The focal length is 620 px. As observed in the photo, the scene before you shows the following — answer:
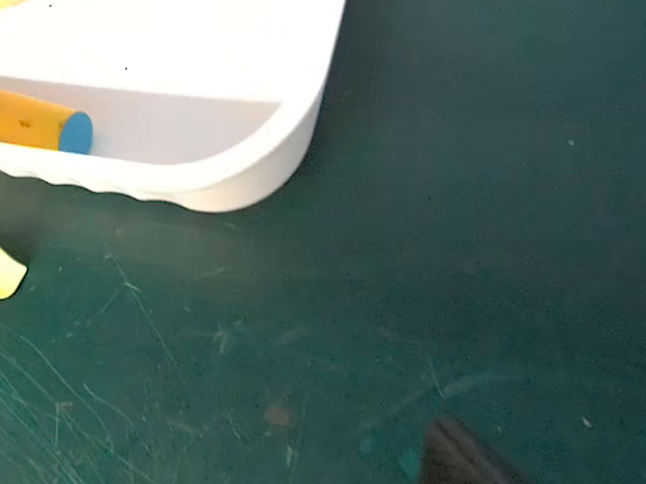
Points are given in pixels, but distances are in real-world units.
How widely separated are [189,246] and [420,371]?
0.318 ft

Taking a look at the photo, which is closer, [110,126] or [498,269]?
[498,269]

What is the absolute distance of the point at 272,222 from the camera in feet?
0.884

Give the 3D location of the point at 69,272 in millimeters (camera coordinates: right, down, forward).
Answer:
(-114, 15, 268)

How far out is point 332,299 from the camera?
260mm

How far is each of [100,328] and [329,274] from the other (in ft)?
0.321

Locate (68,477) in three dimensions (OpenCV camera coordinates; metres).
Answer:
(-0.100, 0.088, 0.243)

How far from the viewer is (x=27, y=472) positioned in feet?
0.801

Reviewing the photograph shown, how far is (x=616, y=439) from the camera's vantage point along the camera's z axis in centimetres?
24.3

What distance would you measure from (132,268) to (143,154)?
5.1cm

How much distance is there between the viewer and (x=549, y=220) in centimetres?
26.4

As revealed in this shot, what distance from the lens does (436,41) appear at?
0.288 meters

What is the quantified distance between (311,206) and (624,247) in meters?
0.105

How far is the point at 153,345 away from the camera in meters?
0.257

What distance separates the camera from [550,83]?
10.99 inches

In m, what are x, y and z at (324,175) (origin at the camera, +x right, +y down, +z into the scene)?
(-0.001, -0.027, 0.274)

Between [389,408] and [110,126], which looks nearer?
[389,408]

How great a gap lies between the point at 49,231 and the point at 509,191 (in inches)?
7.64

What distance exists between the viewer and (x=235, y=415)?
0.248m

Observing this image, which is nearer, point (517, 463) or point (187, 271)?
point (517, 463)

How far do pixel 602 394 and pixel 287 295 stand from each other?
4.02 inches
